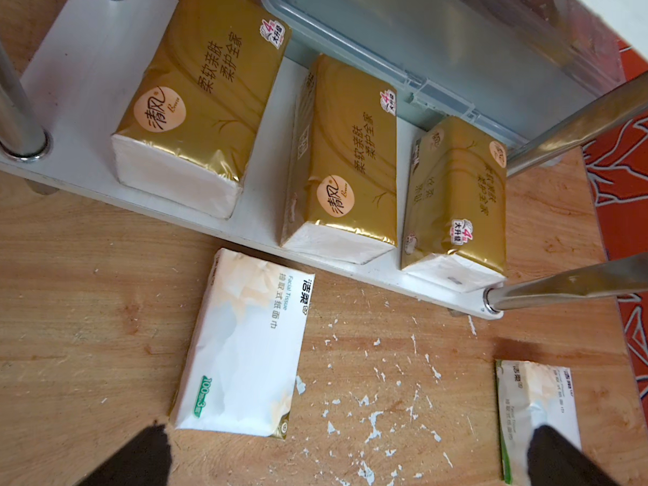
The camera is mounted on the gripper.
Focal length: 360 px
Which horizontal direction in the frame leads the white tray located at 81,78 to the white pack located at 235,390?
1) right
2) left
1
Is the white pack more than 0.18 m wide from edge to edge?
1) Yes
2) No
2
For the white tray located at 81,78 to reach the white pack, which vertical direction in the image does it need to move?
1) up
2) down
2
